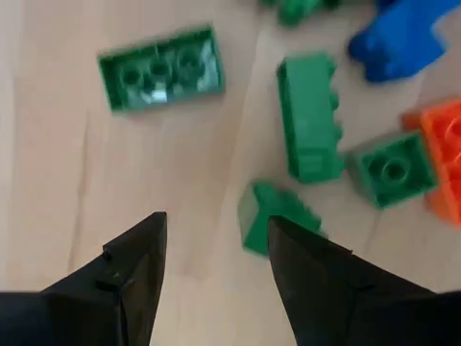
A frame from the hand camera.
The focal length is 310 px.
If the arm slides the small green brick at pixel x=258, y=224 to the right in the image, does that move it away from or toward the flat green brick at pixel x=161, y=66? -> away from
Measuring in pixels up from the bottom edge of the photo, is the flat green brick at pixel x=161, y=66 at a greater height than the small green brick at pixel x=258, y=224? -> yes
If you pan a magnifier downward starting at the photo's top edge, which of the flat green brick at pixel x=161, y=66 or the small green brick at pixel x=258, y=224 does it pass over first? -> the flat green brick
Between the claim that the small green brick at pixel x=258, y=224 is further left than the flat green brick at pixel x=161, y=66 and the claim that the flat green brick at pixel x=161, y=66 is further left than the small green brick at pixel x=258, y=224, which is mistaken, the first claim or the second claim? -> the first claim
